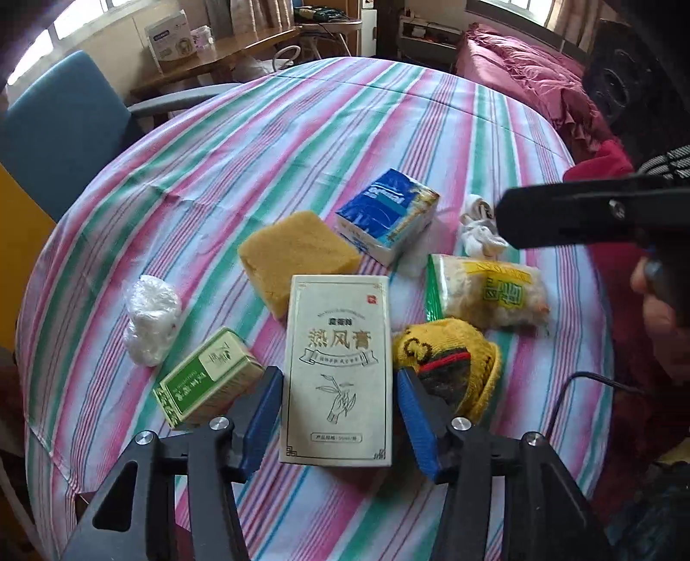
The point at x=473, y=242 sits 181 mm from the camera.
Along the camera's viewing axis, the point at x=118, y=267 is 201 mm out.
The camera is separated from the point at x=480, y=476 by 52 mm.
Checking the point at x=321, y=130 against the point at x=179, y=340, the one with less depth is the point at x=179, y=340.
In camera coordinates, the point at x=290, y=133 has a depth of 272 mm.
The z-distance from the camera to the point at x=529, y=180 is 240 mm.
